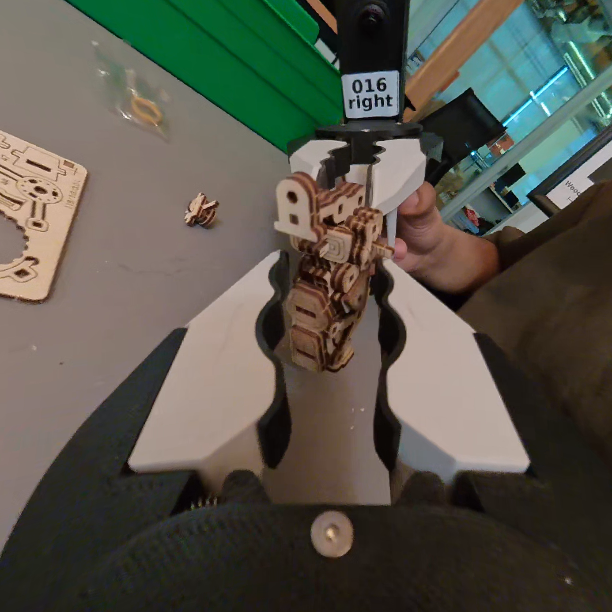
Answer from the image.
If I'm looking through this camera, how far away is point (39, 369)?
It's 0.134 m away.
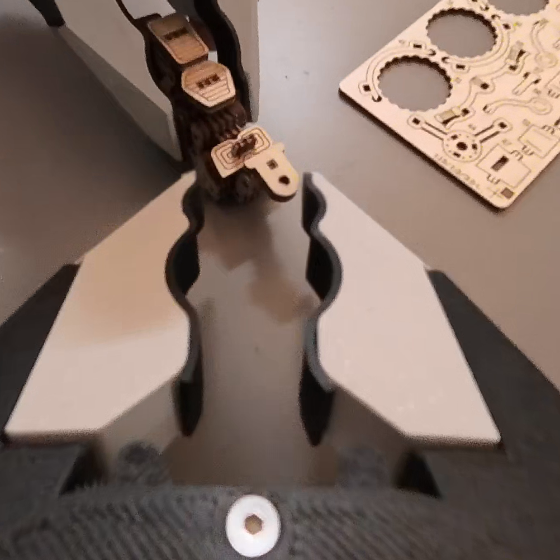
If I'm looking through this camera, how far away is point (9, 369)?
It's 0.072 m away.
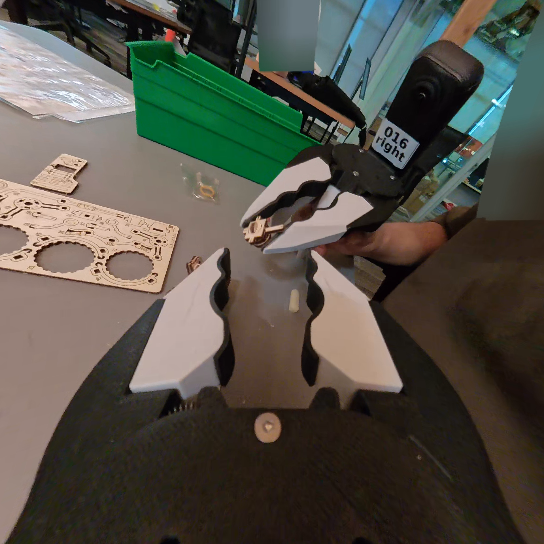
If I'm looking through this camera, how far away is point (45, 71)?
It's 0.355 m away.
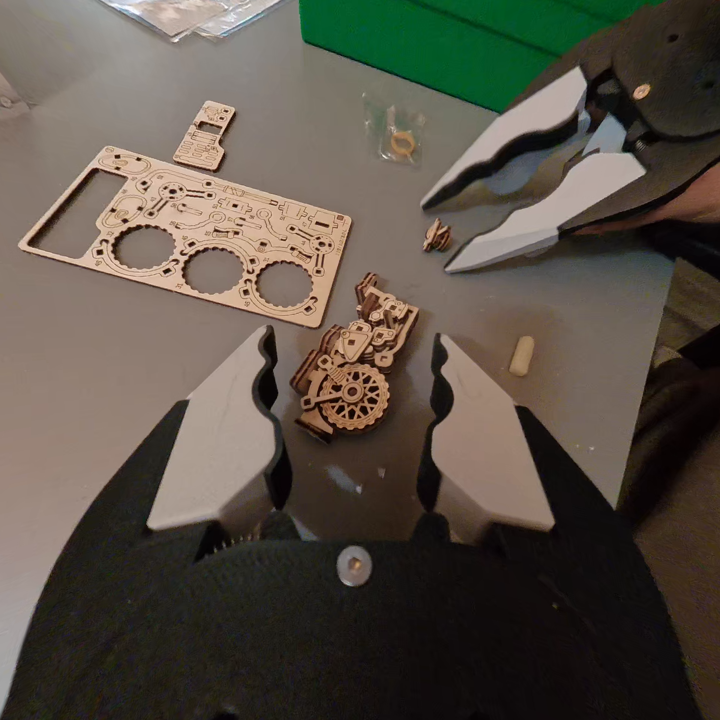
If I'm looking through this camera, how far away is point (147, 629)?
It's 0.043 m away.
